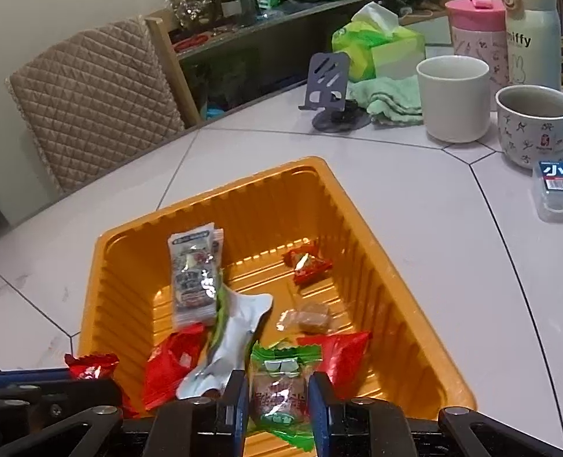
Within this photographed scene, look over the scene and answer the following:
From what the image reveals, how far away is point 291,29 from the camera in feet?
4.782

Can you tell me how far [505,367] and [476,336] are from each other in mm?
33

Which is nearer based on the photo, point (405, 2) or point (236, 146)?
point (236, 146)

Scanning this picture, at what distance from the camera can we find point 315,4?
1098 millimetres

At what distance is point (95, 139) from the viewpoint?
115.8cm

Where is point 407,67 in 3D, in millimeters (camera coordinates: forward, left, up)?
(602, -188, 246)

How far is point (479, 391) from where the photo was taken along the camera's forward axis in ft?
0.792

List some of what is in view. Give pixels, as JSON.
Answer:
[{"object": "green-wrapped sweet", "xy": [279, 387]}]

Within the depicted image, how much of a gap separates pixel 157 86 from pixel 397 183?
0.936 meters

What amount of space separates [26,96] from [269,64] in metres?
0.836

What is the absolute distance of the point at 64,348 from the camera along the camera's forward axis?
370 millimetres

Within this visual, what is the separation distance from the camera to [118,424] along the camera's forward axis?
0.082 m

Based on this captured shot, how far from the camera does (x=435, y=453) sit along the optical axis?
3.16 inches

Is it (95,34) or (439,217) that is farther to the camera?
(95,34)

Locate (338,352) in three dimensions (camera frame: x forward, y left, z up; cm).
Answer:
(25.7, -3.5, -7.6)

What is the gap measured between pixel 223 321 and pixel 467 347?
172mm

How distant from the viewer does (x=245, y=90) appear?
57.23 inches

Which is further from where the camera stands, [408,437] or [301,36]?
[301,36]
